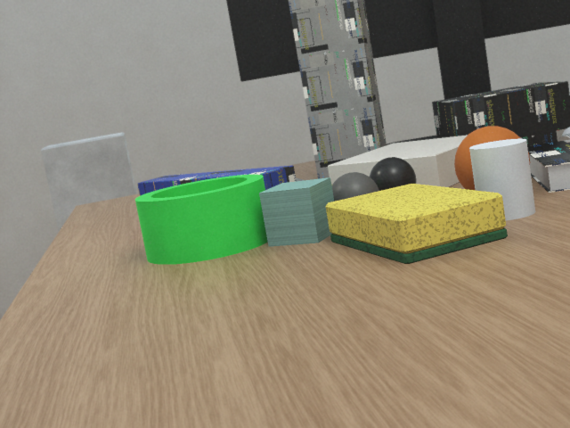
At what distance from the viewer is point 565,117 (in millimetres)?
876

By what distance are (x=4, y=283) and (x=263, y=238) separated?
305.3 cm

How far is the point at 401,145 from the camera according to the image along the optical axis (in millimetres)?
848

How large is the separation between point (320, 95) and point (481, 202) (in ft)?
1.33

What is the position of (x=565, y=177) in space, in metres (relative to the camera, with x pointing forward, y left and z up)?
(0.630, -0.213, 0.027)

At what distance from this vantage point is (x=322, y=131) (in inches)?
34.86

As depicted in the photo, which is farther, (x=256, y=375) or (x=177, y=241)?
(x=177, y=241)

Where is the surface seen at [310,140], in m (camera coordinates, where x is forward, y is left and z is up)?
(4.043, -0.124, 0.359)

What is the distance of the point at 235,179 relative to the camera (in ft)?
2.20

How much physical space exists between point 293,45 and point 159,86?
8.927 ft

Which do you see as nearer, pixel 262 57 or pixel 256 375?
pixel 256 375

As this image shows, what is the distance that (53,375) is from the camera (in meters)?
0.39

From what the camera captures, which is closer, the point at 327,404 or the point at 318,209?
the point at 327,404

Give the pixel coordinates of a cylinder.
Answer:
(505, 175)

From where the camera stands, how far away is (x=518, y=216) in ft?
1.83

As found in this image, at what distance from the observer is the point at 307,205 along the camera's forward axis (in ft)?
1.94

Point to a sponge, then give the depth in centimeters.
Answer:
(417, 221), 48.5 centimeters

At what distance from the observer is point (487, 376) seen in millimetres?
301

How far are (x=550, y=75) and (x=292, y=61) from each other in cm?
400.3
